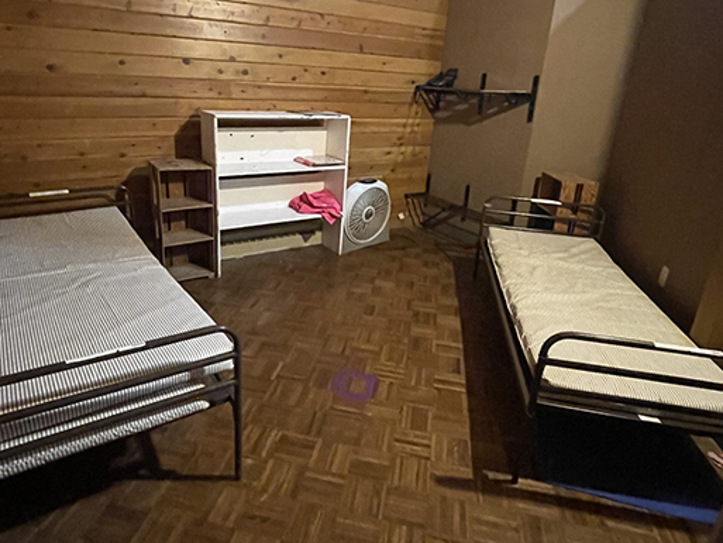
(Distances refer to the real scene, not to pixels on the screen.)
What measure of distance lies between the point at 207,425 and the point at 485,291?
2206mm

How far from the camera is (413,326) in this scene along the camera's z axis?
9.95ft

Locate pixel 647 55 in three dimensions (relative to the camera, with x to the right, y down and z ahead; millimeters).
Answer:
(1840, -1389, 3376)

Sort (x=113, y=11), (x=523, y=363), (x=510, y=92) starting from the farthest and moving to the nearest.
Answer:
(x=510, y=92) → (x=113, y=11) → (x=523, y=363)

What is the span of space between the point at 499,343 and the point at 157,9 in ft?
9.25

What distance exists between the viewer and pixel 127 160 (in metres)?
3.22

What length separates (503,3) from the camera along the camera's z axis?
154 inches

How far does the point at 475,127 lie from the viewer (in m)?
4.30

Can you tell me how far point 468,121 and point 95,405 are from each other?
12.2ft

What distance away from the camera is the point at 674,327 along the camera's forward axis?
2.36 m

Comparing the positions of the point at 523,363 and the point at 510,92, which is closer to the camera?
the point at 523,363

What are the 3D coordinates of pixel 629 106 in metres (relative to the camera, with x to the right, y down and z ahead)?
(1.81, -1.12, 3.54)

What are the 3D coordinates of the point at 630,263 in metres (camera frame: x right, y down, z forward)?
(1.70, -0.05, 3.32)

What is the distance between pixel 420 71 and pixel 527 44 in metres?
0.95

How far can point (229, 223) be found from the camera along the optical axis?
3.57 metres

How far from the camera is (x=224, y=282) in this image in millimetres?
3414

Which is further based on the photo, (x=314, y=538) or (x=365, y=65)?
(x=365, y=65)

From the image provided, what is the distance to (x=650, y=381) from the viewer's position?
186cm

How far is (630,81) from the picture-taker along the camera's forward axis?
3549 mm

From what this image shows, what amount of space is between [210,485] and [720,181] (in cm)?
263

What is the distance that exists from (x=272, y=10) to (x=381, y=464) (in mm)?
3005

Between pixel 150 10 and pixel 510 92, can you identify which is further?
pixel 510 92

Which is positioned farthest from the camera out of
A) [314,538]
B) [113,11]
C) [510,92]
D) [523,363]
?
[510,92]
